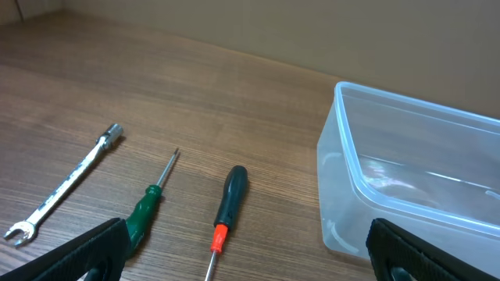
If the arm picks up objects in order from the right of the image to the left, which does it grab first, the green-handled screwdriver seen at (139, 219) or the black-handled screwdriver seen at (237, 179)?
the black-handled screwdriver
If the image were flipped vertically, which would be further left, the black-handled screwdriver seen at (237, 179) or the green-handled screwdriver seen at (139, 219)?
the green-handled screwdriver
